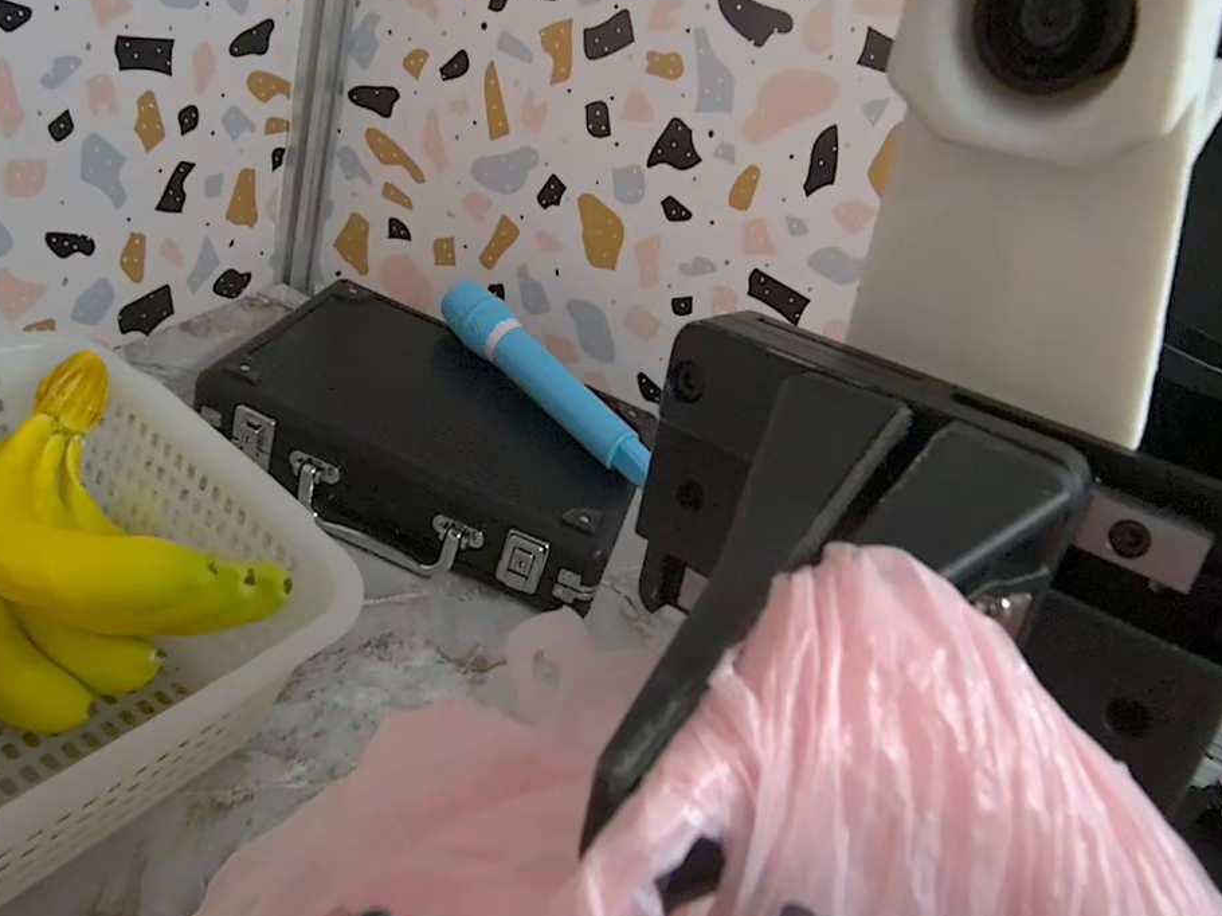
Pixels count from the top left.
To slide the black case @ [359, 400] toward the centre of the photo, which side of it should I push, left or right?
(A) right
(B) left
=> (B)
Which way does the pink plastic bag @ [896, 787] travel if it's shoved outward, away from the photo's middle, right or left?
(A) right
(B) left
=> (A)
